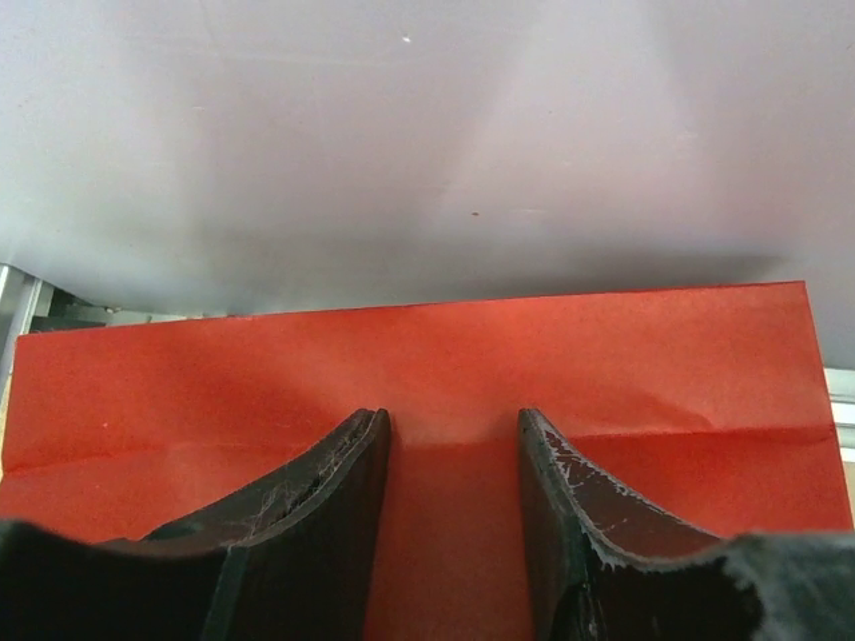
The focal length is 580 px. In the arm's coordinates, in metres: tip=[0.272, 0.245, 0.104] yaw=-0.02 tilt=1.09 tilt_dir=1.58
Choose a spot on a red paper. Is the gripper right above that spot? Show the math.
Red paper: at (158, 410)
Spot straight below the gripper: (452, 420)
Offset right in the picture ~ -0.081 m
Offset up in the picture ~ 0.002 m
Picture right, in the arm's axes = (cos(yaw), sin(yaw)) = (cos(-0.02), sin(-0.02)) = (1.000, -0.020)
Picture up, in the arm's axes = (-sin(yaw), cos(yaw)) = (0.020, 1.000)
Move = offset right * picture right + offset up * picture up = -0.081 * (1.000, -0.020) + 0.002 * (0.020, 1.000) = (-0.081, 0.004) m
New position = tip + move = (0.272, 0.245) + (-0.081, 0.004) = (0.191, 0.249) m
Distance to move = sqrt((-0.081)**2 + 0.004**2) = 0.081 m
Lined up (within 0.02 m)? 0.081 >= 0.02, so no
